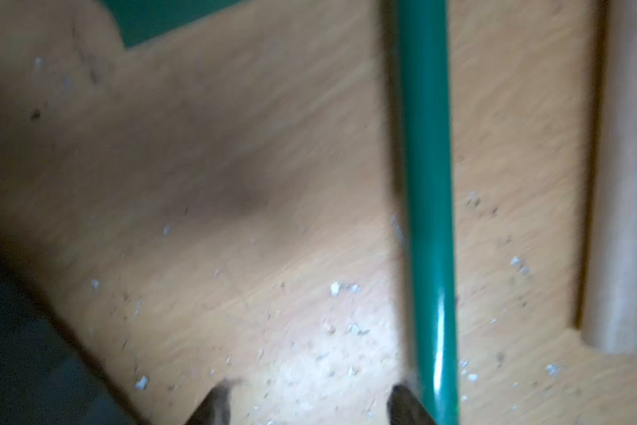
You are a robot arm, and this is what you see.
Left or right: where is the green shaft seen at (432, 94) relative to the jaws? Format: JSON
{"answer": "right"}

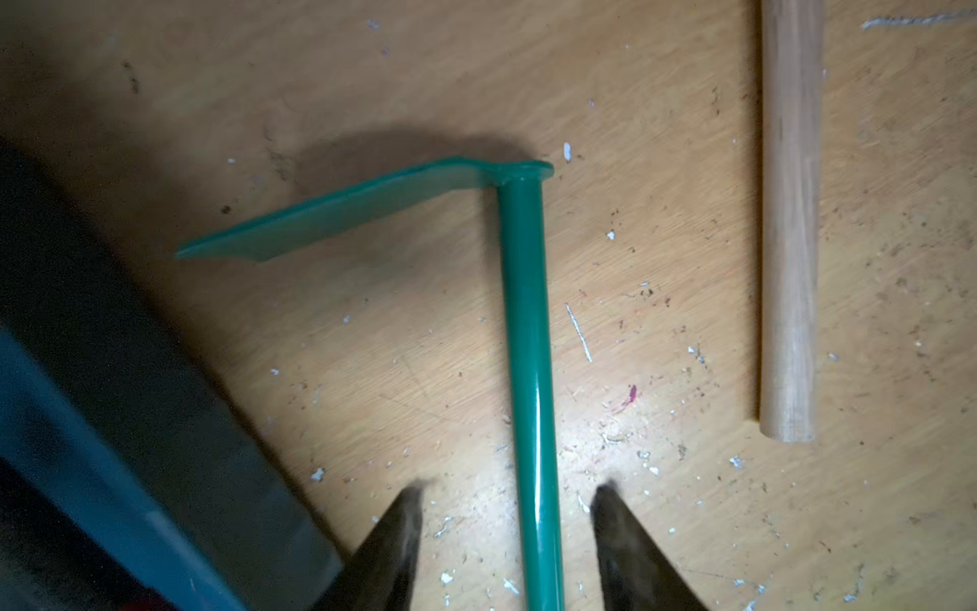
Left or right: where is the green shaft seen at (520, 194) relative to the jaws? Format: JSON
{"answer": "right"}

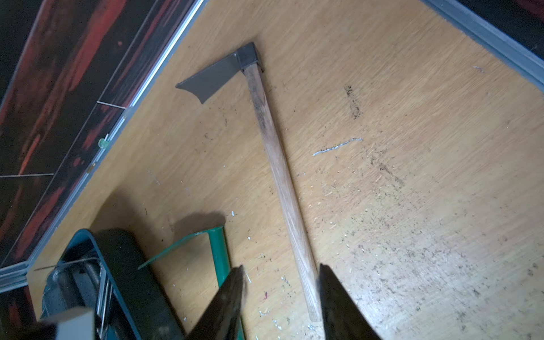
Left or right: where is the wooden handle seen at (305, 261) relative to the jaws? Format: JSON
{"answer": "right"}

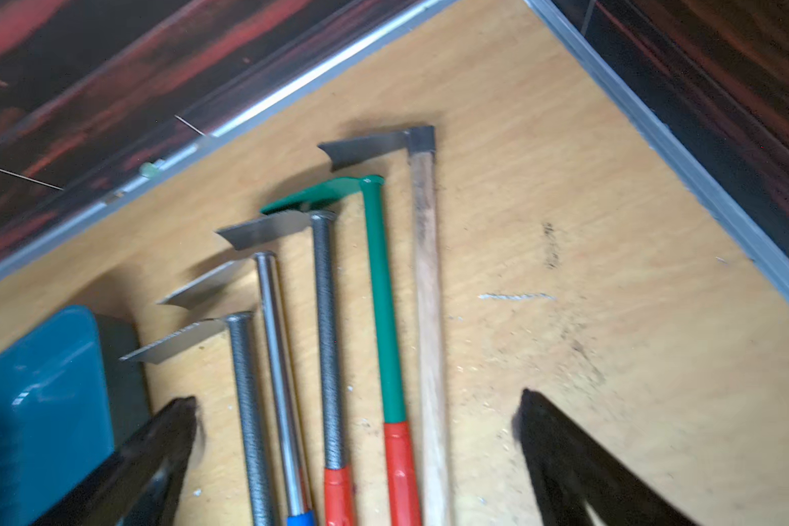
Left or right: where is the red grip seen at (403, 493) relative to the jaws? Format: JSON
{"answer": "right"}

